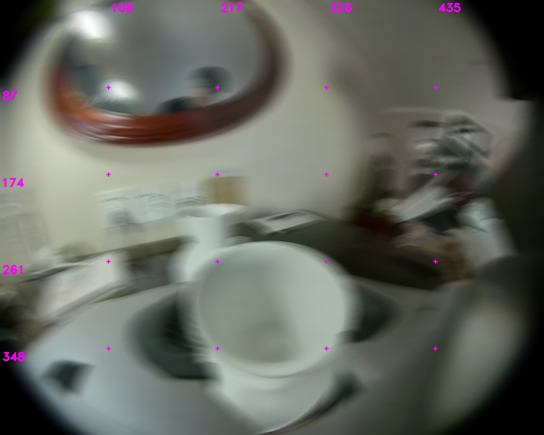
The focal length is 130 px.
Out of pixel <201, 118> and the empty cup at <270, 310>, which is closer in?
the empty cup at <270, 310>
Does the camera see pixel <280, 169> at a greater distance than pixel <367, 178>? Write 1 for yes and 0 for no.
0
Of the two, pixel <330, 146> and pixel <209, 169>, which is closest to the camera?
pixel <209, 169>
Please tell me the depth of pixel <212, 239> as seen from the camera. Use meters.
approx. 0.160 meters
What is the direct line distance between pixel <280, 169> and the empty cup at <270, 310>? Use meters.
approx. 0.449 meters
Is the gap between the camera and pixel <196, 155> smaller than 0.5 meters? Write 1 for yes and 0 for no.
1
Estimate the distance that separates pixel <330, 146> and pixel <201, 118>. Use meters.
approx. 0.651 meters
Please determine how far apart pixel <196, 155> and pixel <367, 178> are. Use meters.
approx. 1.611 meters
